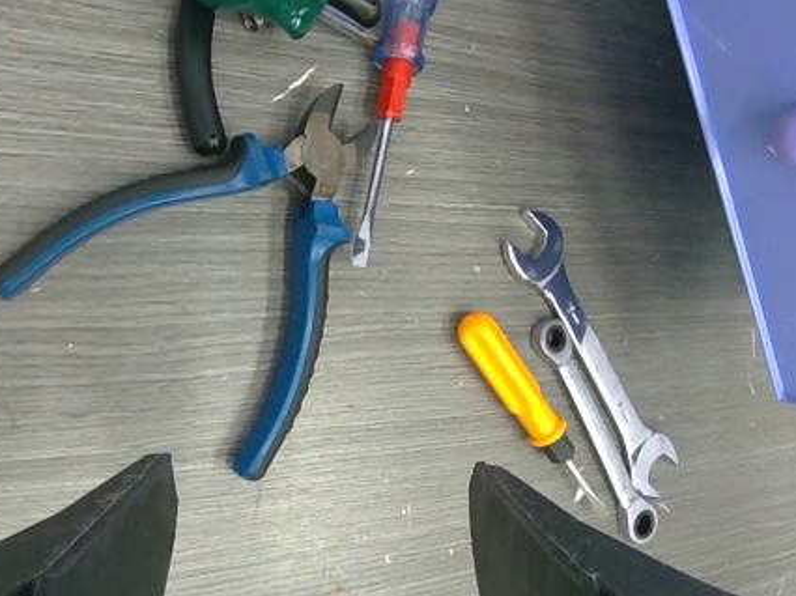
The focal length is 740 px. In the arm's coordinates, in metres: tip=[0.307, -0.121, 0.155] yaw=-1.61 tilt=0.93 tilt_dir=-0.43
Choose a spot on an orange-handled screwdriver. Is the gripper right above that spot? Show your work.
Orange-handled screwdriver: pixel (490, 350)
Where the gripper would land: (153, 420)
Error right in the picture ≈ 0.144 m
Error up in the picture ≈ 0.028 m
Picture right, in the arm's axes = (cos(yaw), sin(yaw)) = (cos(-1.61), sin(-1.61)) = (-0.039, -0.999)
Picture up, in the arm's axes = (-sin(yaw), cos(yaw)) = (0.999, -0.039)
Move = error right · picture right + error up · picture up = 0.144 · (-0.039, -0.999) + 0.028 · (0.999, -0.039) = (0.022, -0.145) m
Goal = tip + move = (0.307, -0.121) + (0.022, -0.145) = (0.329, -0.266) m
Distance to move = √(0.022² + (-0.145)²) = 0.147 m
Lined up (within 0.02 m)? 0.147 ≥ 0.02, so no
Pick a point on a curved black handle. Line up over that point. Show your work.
Curved black handle: pixel (195, 17)
Where the gripper would land: (153, 420)
Error right in the picture ≈ 0.010 m
Error up in the picture ≈ 0.144 m
Picture right, in the arm's axes = (cos(yaw), sin(yaw)) = (cos(-1.61), sin(-1.61)) = (-0.039, -0.999)
Picture up, in the arm's axes = (-sin(yaw), cos(yaw)) = (0.999, -0.039)
Move = error right · picture right + error up · picture up = 0.010 · (-0.039, -0.999) + 0.144 · (0.999, -0.039) = (0.143, -0.016) m
Goal = tip + move = (0.307, -0.121) + (0.143, -0.016) = (0.450, -0.137) m
Distance to move = √(0.143² + (-0.016)²) = 0.144 m
Lined up before moving (within 0.02 m)? 0.144 ≥ 0.02, so no
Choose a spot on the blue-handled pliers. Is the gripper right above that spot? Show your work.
Blue-handled pliers: pixel (316, 157)
Where the gripper would land: (153, 420)
Error right in the picture ≈ 0.056 m
Error up in the picture ≈ 0.099 m
Picture right, in the arm's axes = (cos(yaw), sin(yaw)) = (cos(-1.61), sin(-1.61)) = (-0.039, -0.999)
Picture up, in the arm's axes = (-sin(yaw), cos(yaw)) = (0.999, -0.039)
Move = error right · picture right + error up · picture up = 0.056 · (-0.039, -0.999) + 0.099 · (0.999, -0.039) = (0.097, -0.060) m
Goal = tip + move = (0.307, -0.121) + (0.097, -0.060) = (0.404, -0.181) m
Distance to move = √(0.097² + (-0.060)²) = 0.114 m
Lined up (within 0.02 m)? 0.114 ≥ 0.02, so no
